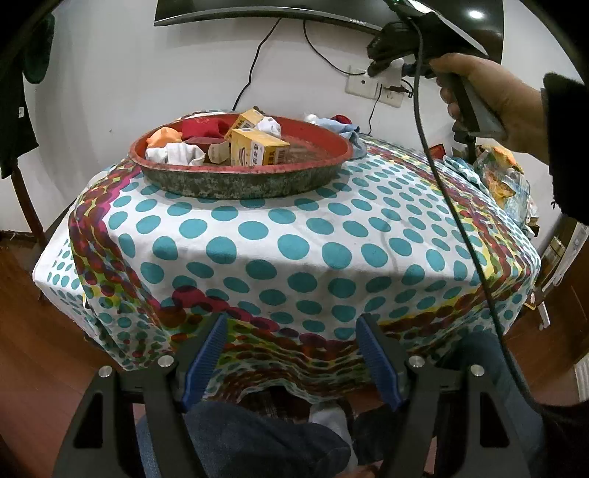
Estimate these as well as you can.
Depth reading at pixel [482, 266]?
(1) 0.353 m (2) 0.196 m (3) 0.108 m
2
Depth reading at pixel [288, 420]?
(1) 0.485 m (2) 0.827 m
1
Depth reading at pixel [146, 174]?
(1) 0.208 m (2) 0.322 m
1
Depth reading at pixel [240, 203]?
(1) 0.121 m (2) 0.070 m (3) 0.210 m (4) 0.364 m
3
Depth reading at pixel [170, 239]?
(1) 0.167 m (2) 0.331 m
1
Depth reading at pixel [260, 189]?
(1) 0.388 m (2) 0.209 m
2
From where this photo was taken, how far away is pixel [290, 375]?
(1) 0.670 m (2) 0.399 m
2
